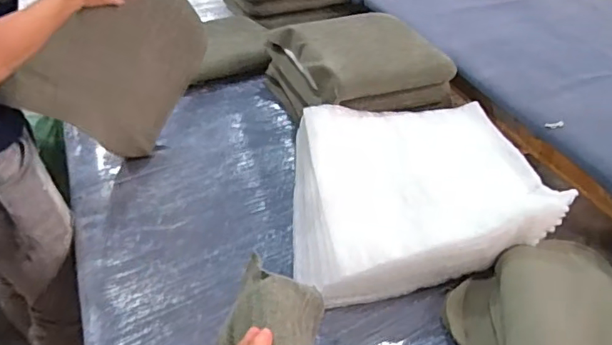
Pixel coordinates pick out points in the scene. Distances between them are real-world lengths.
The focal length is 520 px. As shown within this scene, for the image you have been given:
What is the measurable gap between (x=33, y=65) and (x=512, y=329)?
3.320 ft

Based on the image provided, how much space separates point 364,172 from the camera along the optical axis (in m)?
1.222

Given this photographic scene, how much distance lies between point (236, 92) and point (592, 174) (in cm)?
105.7

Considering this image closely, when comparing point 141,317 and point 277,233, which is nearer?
point 141,317

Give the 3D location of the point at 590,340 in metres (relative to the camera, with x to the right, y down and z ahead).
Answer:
(0.482, 0.286, 0.847)

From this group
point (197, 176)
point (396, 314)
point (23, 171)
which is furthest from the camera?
point (197, 176)

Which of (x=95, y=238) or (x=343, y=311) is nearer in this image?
(x=343, y=311)

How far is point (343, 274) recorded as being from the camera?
0.981 meters

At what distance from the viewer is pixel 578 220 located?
223.3 centimetres

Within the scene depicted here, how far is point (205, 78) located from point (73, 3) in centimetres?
67.6

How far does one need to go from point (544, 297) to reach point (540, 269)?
6.4 centimetres

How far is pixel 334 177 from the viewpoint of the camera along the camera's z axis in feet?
3.932

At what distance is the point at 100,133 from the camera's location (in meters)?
1.256

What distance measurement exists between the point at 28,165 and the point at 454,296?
0.883 metres

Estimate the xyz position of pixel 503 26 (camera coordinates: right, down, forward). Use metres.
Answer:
(0.711, -0.528, 1.783)

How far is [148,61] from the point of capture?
1329 millimetres

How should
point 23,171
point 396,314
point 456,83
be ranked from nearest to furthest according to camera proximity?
point 396,314 < point 23,171 < point 456,83

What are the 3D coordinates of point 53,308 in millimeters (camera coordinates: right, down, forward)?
(-533, 290, 1263)

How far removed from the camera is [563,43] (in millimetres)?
1663

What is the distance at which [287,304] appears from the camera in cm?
53.9

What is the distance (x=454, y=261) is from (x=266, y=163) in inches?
23.77

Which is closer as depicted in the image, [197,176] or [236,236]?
[236,236]

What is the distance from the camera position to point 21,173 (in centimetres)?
113.1
